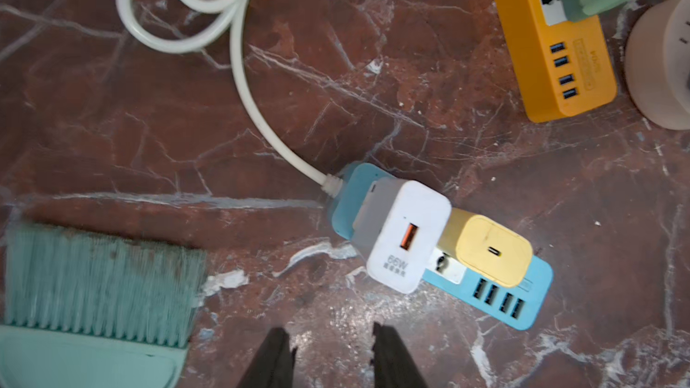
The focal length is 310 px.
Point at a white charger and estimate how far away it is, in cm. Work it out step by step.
Pixel: (403, 215)
Endpoints: (374, 279), (418, 182)
Apparent size = √((418 − 374)² + (279 − 182)²) = 107 px
Actual size ≈ 5.0 cm
Depth = focal length × actual size / apparent size = 310 × 5.0 / 107 = 14.5 cm
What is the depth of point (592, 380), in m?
0.256
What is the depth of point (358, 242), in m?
0.175
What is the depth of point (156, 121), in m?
0.218
